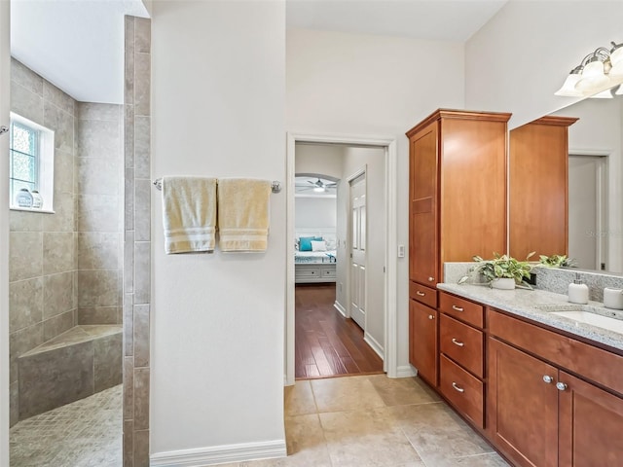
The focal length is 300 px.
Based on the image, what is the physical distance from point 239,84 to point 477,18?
2.13 m

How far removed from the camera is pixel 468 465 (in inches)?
64.7

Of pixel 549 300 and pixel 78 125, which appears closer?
pixel 549 300

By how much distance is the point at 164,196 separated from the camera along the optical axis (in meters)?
1.52

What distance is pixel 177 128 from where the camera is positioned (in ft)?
5.26

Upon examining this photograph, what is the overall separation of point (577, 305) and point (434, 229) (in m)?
0.92

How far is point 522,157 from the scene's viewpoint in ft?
7.16

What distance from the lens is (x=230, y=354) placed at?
5.44 feet

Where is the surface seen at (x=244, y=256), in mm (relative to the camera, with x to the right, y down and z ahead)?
(-364, 125, 1662)

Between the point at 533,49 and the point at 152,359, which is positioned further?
the point at 533,49

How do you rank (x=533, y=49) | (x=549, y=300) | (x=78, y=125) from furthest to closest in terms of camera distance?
(x=78, y=125) → (x=533, y=49) → (x=549, y=300)

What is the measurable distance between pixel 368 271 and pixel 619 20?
8.87 feet

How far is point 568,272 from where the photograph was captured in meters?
1.83

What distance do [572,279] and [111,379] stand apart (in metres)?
3.33

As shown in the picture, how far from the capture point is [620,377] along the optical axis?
107 centimetres

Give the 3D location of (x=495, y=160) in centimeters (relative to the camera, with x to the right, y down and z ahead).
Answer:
(137, -55, 226)

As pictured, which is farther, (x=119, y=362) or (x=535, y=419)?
(x=119, y=362)

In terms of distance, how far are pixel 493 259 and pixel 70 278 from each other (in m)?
3.35

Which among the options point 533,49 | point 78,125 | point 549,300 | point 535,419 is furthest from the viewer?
point 78,125

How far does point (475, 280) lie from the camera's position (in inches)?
86.7

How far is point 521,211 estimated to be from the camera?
219 cm

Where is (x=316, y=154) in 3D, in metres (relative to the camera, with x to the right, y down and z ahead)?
(0.08, -1.20, 4.62)

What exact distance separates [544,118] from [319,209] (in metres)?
6.95
